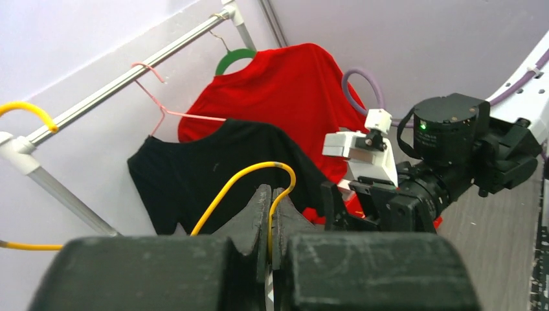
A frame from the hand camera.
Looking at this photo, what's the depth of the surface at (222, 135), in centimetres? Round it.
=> 53 cm
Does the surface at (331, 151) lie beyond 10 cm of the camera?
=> yes
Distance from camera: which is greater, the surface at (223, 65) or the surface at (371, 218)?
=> the surface at (223, 65)
